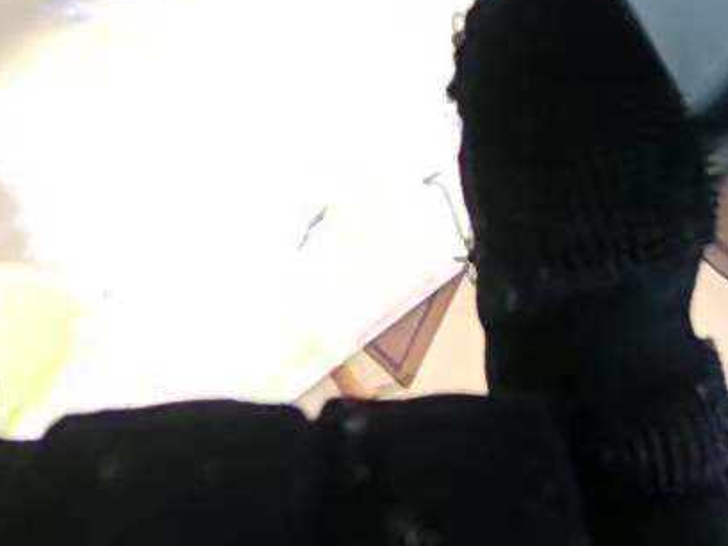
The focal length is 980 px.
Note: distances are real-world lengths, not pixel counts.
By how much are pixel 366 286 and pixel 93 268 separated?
0.689 feet

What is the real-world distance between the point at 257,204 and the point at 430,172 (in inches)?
4.01

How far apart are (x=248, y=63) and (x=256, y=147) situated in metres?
0.036

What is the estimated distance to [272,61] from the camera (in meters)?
0.186

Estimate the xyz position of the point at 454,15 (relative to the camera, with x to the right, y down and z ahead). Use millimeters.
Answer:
(22, -62, 230)

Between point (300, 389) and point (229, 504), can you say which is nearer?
point (229, 504)

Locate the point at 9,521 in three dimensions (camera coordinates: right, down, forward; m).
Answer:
(-0.022, 0.016, 0.066)

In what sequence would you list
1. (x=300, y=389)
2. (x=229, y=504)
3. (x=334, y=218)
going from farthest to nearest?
(x=300, y=389)
(x=334, y=218)
(x=229, y=504)

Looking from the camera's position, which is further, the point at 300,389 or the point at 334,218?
the point at 300,389

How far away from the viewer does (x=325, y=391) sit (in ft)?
1.720

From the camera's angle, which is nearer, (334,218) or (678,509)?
(678,509)

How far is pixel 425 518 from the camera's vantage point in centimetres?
6.2

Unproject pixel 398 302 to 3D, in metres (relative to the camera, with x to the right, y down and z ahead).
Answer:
(0.018, 0.014, 0.489)

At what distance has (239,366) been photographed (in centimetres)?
37.4

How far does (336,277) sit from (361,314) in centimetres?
9.1

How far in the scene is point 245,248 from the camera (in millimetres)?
267

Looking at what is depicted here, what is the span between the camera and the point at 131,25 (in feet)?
0.483

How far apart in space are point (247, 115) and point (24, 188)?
0.049 metres

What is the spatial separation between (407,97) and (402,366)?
29.0cm

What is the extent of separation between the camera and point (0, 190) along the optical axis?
161mm

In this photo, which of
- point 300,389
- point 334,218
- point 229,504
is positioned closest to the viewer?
point 229,504

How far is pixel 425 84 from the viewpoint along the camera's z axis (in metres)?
0.258

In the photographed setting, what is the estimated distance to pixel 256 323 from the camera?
1.107ft
